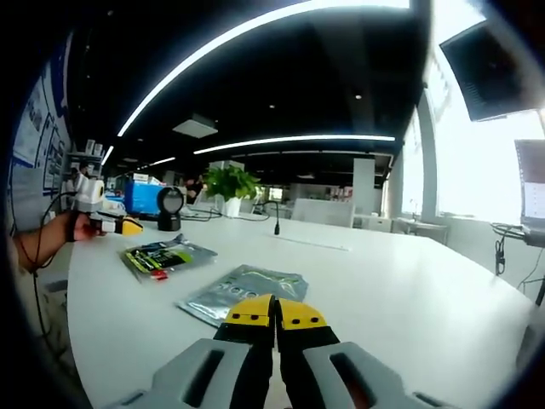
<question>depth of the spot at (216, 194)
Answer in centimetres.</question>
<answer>approx. 107.0 centimetres</answer>
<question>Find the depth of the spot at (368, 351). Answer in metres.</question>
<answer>approx. 0.105 metres</answer>
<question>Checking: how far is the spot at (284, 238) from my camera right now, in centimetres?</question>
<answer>approx. 59.1 centimetres</answer>
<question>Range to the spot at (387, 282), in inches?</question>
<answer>approx. 9.8 inches</answer>
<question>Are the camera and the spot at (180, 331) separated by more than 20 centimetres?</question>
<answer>no</answer>
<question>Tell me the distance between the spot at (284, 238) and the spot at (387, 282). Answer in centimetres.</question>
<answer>approx. 38.3 centimetres</answer>
